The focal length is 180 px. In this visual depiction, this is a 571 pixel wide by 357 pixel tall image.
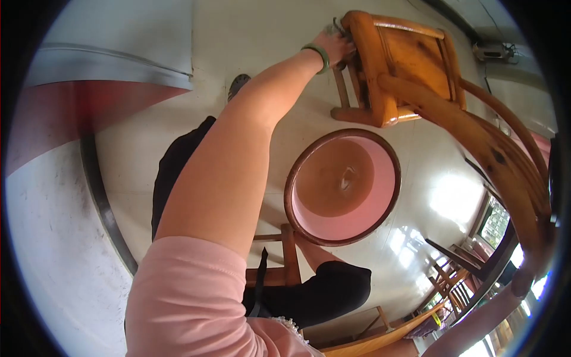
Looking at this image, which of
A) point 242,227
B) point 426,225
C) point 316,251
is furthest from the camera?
point 426,225

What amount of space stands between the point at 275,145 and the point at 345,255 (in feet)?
2.180

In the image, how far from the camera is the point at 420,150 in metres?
0.693

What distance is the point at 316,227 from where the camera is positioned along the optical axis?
61.3cm

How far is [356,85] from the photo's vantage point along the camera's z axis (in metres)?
0.374

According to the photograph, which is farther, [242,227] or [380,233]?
[380,233]

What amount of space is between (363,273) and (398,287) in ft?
4.093

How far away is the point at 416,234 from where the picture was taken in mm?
1886

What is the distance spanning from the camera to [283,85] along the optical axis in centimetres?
21.0

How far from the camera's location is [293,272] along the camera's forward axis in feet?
1.676

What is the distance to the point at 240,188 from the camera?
0.137 metres

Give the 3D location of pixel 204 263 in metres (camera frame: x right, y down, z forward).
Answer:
(-0.047, 0.050, 0.092)

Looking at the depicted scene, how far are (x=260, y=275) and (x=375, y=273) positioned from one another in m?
0.960

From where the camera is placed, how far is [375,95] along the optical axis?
12.07 inches

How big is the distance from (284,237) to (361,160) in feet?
1.350

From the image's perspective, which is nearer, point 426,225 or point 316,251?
point 316,251

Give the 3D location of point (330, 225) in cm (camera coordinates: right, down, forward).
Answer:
(16.2, 16.5, 62.2)

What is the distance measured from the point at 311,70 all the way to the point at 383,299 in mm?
1684

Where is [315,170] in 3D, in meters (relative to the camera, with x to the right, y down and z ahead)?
(0.114, -0.033, 0.662)

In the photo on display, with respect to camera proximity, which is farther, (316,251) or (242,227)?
(316,251)

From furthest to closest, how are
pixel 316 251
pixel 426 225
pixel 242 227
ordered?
pixel 426 225 > pixel 316 251 > pixel 242 227

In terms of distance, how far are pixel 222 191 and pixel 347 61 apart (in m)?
0.422

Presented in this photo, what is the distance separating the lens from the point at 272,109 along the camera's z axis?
0.206 meters
